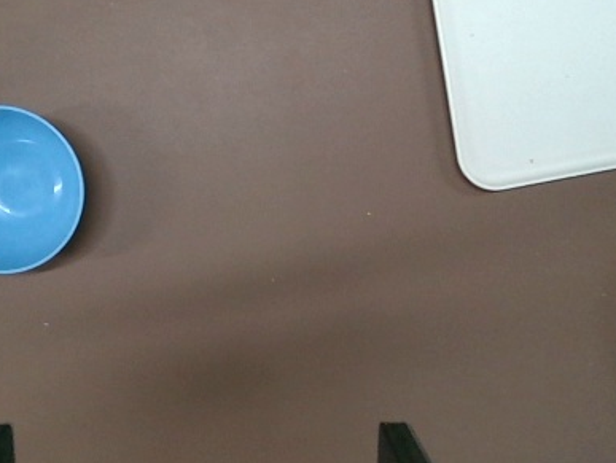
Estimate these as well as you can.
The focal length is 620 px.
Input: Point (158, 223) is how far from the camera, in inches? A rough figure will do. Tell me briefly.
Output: In camera coordinates, point (158, 223) has a depth of 21 inches.
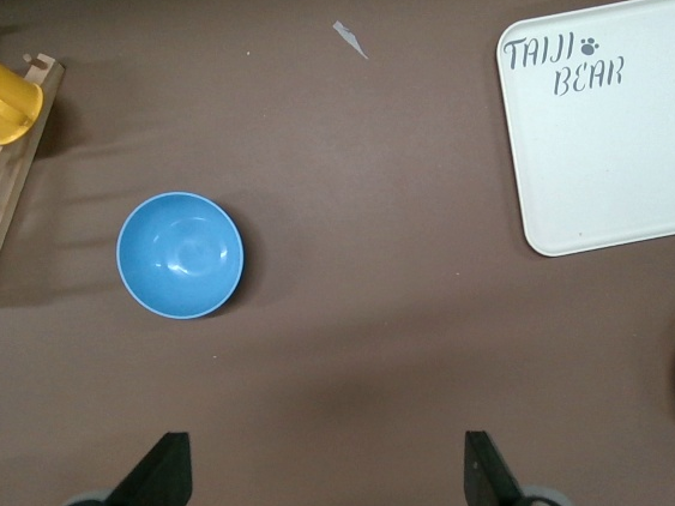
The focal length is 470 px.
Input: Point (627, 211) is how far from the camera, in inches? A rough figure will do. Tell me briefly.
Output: In camera coordinates, point (627, 211) has a depth of 20 inches.
